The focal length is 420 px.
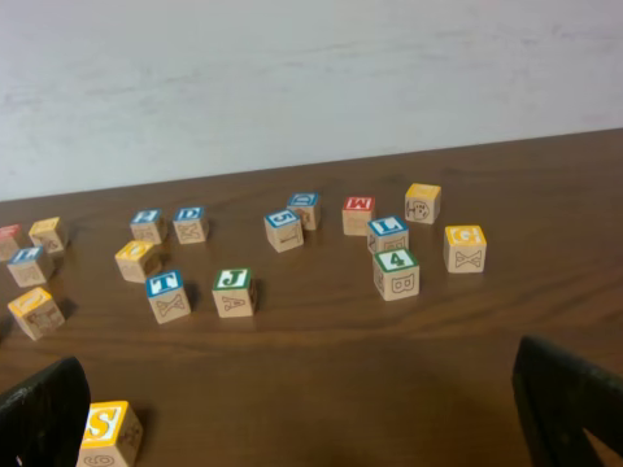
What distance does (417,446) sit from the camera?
0.819 ft

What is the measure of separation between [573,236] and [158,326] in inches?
15.21

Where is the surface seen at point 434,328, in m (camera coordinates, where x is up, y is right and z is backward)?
(-0.073, 0.093, -0.326)

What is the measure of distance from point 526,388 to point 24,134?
2.298 ft

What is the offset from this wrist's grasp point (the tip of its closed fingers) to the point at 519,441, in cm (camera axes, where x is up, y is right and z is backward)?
(-8.5, 12.5, -15.2)

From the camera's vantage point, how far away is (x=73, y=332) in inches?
14.23

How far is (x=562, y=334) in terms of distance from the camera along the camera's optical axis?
0.309 metres

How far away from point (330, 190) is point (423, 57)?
21.1 centimetres

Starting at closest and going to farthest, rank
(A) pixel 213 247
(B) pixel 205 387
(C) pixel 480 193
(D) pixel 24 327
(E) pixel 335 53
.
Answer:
(B) pixel 205 387
(D) pixel 24 327
(A) pixel 213 247
(C) pixel 480 193
(E) pixel 335 53

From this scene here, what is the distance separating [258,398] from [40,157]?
53.7 centimetres

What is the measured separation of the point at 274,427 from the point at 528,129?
54.2 centimetres

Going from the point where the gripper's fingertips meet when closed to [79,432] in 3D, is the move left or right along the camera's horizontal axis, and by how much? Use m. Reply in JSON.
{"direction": "left", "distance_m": 0.042}

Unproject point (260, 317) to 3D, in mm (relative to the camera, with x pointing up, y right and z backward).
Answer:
(-71, -44, -356)

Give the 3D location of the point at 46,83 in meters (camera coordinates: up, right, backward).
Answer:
(0.204, -0.362, -0.549)

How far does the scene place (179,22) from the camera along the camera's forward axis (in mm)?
517

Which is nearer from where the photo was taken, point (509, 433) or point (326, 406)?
point (509, 433)

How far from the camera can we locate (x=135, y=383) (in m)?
0.307

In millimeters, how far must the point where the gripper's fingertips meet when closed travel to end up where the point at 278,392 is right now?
210

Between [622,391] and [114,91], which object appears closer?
[622,391]

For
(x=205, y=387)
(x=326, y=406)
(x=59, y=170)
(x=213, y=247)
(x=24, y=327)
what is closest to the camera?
(x=326, y=406)

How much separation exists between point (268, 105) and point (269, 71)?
0.045 meters

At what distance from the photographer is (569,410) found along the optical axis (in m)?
0.077

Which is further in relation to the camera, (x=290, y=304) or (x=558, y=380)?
(x=290, y=304)

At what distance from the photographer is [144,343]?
342mm

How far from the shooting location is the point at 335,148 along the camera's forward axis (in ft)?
2.003

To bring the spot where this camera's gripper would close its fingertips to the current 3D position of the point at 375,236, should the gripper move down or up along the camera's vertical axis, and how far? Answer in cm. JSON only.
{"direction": "up", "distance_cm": 3.1}

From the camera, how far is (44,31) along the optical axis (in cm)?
51.6
